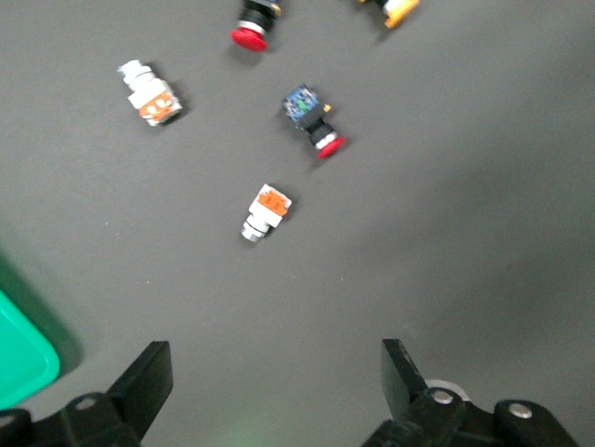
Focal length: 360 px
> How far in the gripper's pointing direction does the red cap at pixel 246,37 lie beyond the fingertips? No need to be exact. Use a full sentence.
Looking down the gripper's axis, the fingertips are behind the red cap at pixel 246,37 by 22 centimetres.
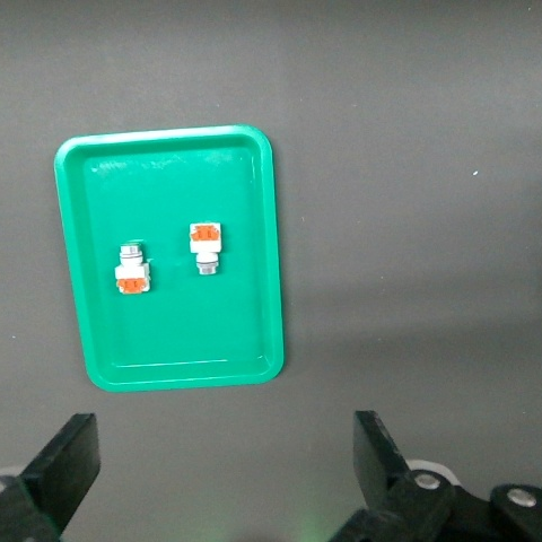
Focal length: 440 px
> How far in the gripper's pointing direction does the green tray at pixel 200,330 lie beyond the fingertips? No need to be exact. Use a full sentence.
Looking down the gripper's axis, the fingertips are behind the green tray at pixel 200,330 by 43 centimetres.
